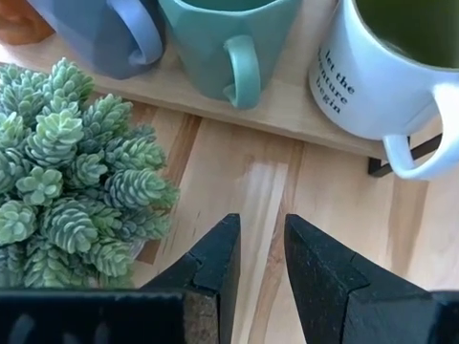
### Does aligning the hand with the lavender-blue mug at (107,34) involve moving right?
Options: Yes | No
No

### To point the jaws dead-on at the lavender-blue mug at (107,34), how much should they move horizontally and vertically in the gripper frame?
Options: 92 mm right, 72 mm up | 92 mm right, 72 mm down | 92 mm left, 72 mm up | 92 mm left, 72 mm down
92 mm left, 72 mm up

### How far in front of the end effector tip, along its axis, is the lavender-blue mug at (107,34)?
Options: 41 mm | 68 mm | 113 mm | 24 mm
113 mm

